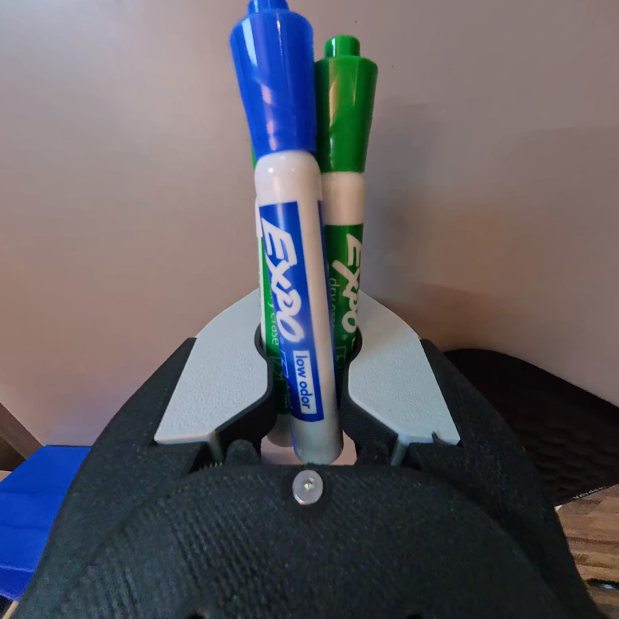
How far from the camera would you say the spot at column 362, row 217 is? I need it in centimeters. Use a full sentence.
Measured from the camera, the spot at column 362, row 217 is 7.8 centimeters away.

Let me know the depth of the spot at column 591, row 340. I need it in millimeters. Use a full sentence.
Looking through the camera, the spot at column 591, row 340 is about 155 millimeters away.

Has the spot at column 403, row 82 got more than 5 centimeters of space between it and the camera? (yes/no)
Yes

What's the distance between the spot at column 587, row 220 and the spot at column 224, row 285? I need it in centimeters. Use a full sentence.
Between the spot at column 587, row 220 and the spot at column 224, row 285, the distance is 19.3 centimeters.

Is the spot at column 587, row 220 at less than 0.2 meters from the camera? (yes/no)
Yes

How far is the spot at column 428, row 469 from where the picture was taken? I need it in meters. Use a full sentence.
In this image, the depth of the spot at column 428, row 469 is roughly 0.056 meters.

